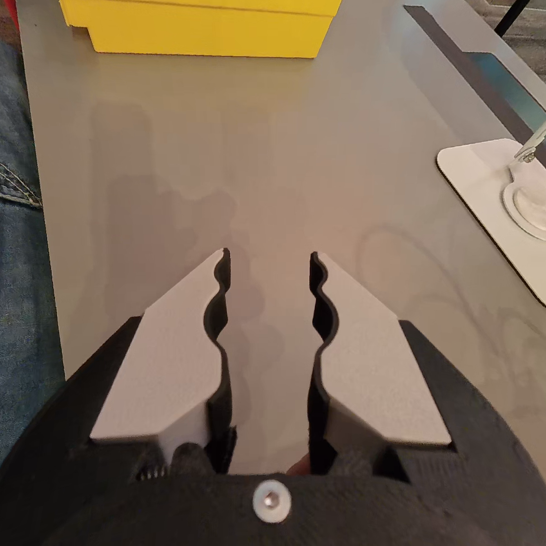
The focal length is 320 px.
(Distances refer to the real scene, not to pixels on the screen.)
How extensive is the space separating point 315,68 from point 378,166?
17.0 cm

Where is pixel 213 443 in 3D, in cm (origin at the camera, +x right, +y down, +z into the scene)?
(-3.9, 10.9, 19.8)

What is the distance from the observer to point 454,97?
470 millimetres

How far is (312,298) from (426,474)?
20.8cm

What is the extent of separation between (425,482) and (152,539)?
0.149ft

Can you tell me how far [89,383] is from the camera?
71mm

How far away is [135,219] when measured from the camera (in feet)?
0.852

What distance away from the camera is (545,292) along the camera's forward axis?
324 mm

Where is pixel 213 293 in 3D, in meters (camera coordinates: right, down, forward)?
(-0.020, 0.007, 0.103)

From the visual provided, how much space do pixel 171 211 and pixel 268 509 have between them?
0.831 feet

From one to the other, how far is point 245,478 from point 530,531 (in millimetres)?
46

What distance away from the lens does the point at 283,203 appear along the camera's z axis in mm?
304

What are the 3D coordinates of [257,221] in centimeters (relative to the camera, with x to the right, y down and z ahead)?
(-1.5, -4.6, 28.7)

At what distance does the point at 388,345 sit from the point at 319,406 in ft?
0.084

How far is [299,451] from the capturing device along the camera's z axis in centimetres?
20.7

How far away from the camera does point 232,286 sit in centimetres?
25.2

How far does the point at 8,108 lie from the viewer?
0.298 m

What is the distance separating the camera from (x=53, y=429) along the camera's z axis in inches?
2.43
